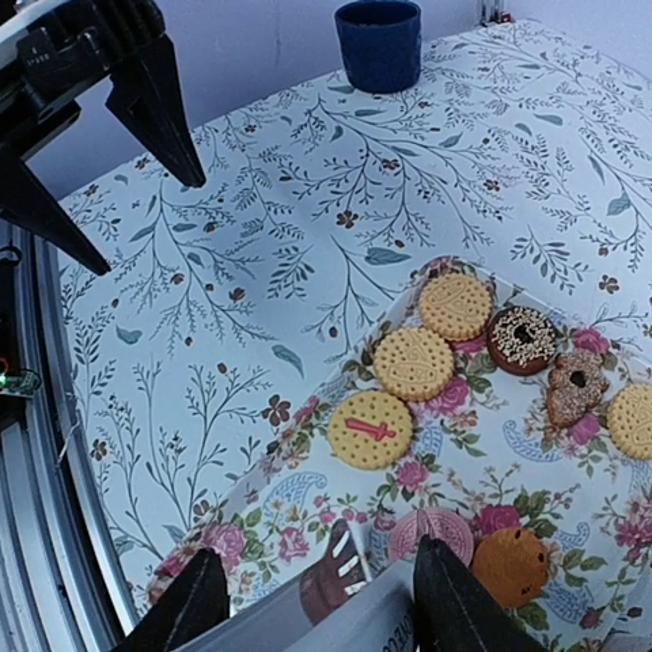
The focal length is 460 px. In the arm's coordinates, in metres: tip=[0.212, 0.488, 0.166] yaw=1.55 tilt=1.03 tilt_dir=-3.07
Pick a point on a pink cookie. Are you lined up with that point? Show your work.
Pink cookie: at (443, 523)
Spot straight below the gripper: (372, 578)
Offset right in the picture ~ 0.039 m
Offset up in the picture ~ 0.027 m
Picture right, in the arm's axes = (cos(yaw), sin(yaw)) = (cos(1.55), sin(1.55)) = (0.021, 1.000)
Picture up, in the arm's axes = (-sin(yaw), cos(yaw)) = (-1.000, 0.021)
Move = offset right * picture right + offset up * picture up = 0.039 * (0.021, 1.000) + 0.027 * (-1.000, 0.021) = (-0.026, 0.040) m
Goal = tip + move = (0.212, 0.488) + (-0.026, 0.040) = (0.186, 0.528) m
Distance to move = sqrt((-0.026)**2 + 0.040**2) = 0.048 m
Lined up (within 0.02 m)? 0.048 >= 0.02, so no
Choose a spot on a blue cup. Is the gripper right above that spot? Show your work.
Blue cup: at (379, 30)
Spot straight below the gripper: (372, 578)
Offset right in the picture ~ 0.055 m
Offset up in the picture ~ 0.439 m
Picture right, in the arm's axes = (cos(yaw), sin(yaw)) = (cos(1.55), sin(1.55)) = (0.021, 1.000)
Picture up, in the arm's axes = (-sin(yaw), cos(yaw)) = (-1.000, 0.021)
Move = offset right * picture right + offset up * picture up = 0.055 * (0.021, 1.000) + 0.439 * (-1.000, 0.021) = (-0.438, 0.064) m
Goal = tip + move = (0.212, 0.488) + (-0.438, 0.064) = (-0.226, 0.552) m
Distance to move = sqrt((-0.438)**2 + 0.064**2) = 0.443 m
Lined up (within 0.02 m)? 0.443 >= 0.02, so no
